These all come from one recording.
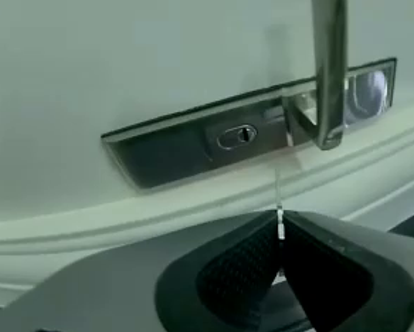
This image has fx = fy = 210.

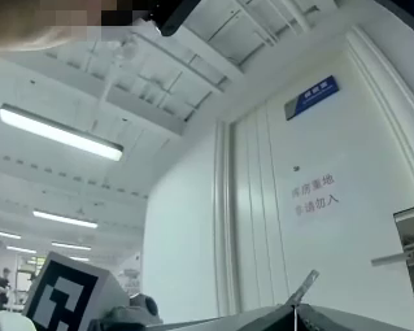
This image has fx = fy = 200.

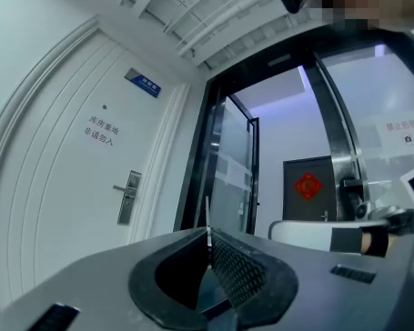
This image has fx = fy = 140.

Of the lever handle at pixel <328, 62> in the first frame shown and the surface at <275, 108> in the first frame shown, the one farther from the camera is the surface at <275, 108> in the first frame shown.
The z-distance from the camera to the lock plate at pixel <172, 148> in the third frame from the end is 22 cm.
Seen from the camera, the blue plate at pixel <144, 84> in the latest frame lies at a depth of 88 cm.
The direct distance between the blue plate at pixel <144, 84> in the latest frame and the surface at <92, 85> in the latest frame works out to 37 cm.
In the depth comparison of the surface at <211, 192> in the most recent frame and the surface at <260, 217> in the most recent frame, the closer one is the surface at <211, 192> in the most recent frame.
